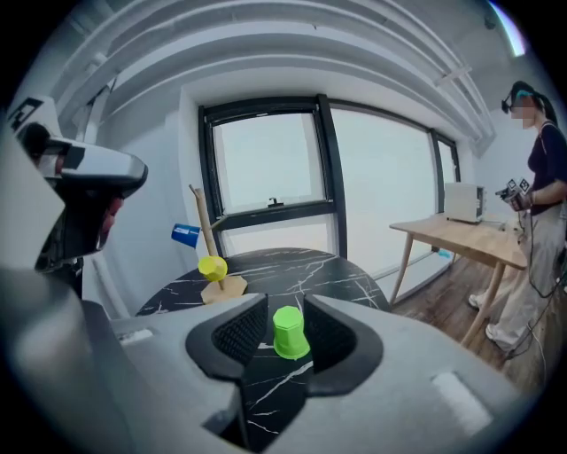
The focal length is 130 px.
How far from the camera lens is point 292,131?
2.939ft

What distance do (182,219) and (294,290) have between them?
0.620 meters

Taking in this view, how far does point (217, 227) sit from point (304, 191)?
692 mm

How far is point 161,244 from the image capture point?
0.588 meters

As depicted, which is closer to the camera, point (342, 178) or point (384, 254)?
point (342, 178)

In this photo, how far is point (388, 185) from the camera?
105.0cm

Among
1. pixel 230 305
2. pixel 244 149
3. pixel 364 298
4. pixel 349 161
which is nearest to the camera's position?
pixel 230 305

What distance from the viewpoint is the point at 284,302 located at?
0.326 m

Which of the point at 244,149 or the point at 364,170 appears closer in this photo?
the point at 244,149

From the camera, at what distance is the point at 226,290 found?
1.290 ft

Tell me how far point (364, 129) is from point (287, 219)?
3.534 ft

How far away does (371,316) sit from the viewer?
0.061m

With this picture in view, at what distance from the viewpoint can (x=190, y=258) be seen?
0.619m

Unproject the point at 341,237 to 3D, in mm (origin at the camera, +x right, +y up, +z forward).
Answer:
(437, -77, 976)

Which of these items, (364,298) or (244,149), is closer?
(364,298)

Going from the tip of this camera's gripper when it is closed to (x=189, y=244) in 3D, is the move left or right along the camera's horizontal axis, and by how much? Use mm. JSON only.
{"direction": "left", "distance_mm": 266}

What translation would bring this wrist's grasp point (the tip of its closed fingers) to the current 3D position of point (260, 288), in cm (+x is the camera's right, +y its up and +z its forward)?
(-7.1, -14.4, 29.5)

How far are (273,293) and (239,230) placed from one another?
2.257 ft

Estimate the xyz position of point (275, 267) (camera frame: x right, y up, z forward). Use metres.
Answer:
(-0.039, -0.166, 0.536)

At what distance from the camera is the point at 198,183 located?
28.69 inches

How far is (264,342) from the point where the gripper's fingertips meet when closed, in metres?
0.215

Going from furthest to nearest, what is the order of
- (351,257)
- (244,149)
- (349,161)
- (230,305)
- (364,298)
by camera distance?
(351,257), (349,161), (244,149), (364,298), (230,305)

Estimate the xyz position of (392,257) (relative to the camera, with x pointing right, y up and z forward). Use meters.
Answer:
(1.195, -0.336, 1.216)

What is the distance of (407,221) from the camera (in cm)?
116.0

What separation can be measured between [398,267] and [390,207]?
0.741 m

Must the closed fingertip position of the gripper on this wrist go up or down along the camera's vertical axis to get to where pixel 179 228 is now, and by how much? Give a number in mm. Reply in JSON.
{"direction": "up", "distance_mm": 50}

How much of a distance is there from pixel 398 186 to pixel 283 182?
1.148m
